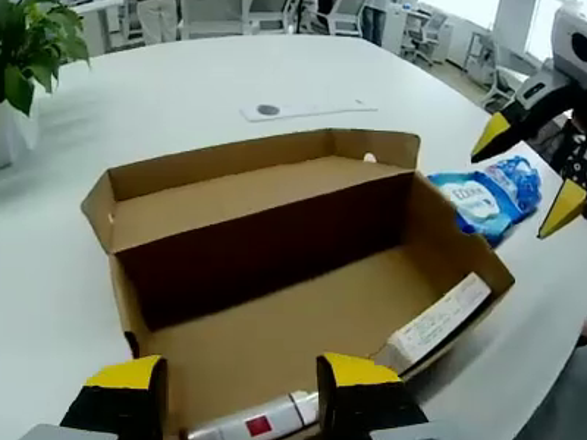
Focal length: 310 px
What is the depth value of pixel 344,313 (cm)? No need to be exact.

Pixel 344,313 sits about 28 cm away.

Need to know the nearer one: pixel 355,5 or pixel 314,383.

Pixel 314,383 is the nearer one.

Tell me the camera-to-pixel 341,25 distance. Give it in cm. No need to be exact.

Depth: 269 cm.

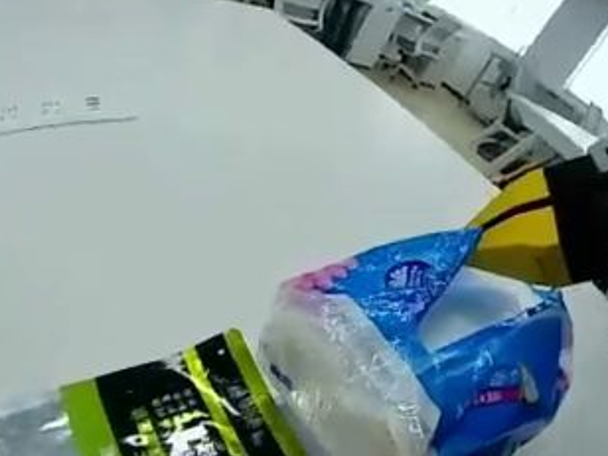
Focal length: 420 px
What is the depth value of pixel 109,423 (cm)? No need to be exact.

Pixel 109,423 sits about 15 cm away.

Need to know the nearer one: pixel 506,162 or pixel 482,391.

Pixel 482,391 is the nearer one.

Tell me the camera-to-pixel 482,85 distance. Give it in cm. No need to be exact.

Depth: 429 cm.

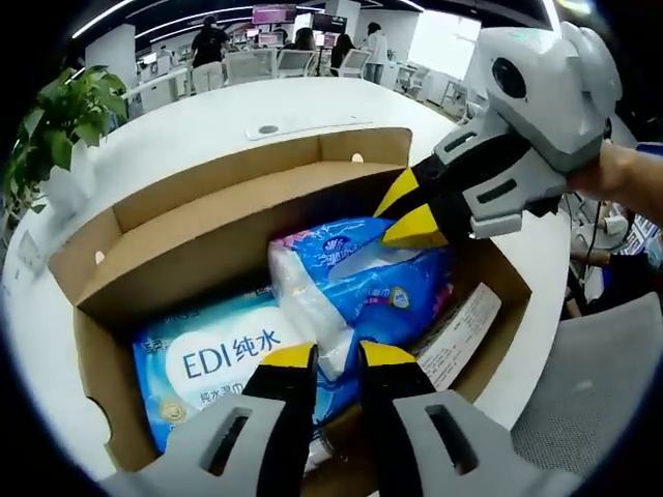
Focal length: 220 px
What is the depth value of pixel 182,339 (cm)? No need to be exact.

Pixel 182,339 sits about 12 cm away.

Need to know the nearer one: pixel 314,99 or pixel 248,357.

Pixel 248,357 is the nearer one.

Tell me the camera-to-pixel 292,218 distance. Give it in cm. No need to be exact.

Depth: 14 cm.

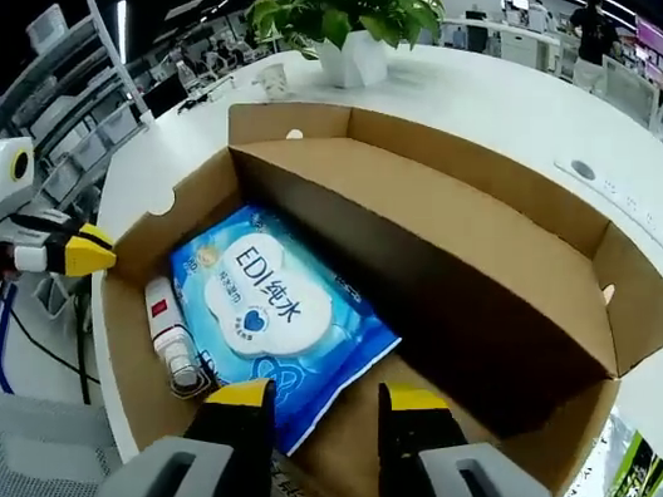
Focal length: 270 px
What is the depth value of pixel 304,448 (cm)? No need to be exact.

Pixel 304,448 sits about 13 cm away.

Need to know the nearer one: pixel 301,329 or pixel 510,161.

Pixel 301,329 is the nearer one.

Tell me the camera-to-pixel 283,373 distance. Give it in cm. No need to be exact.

Depth: 14 cm.

